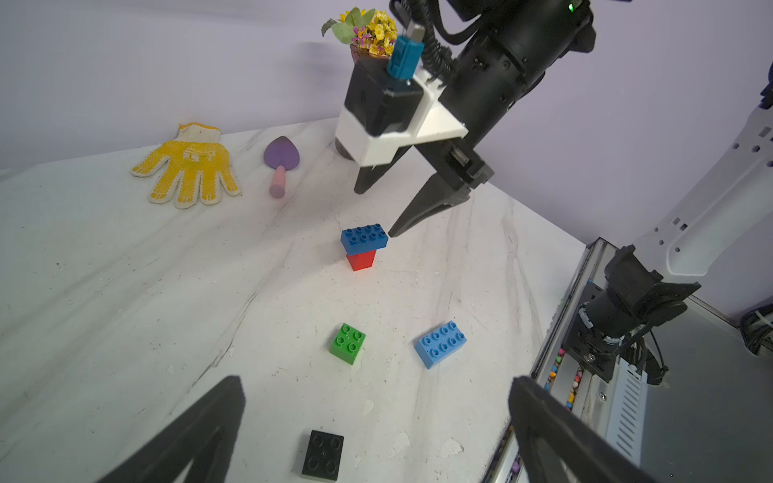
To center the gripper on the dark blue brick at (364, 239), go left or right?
Left.
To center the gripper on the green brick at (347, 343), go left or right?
Left.
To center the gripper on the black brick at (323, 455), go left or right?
Left.
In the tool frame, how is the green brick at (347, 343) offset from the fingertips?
Left 2 in, down 6 in, forward 7 in.
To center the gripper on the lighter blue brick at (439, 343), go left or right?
Right.
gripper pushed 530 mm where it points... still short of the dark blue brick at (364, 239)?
No.
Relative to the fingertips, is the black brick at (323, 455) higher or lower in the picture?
Lower.
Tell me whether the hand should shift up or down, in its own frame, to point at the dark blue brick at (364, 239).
Down.
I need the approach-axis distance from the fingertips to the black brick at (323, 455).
3 in.
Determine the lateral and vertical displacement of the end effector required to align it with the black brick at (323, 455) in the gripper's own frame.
Left 2 in, down 7 in.
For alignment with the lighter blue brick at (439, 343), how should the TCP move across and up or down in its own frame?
Right 3 in, down 7 in.
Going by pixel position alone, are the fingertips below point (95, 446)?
No.
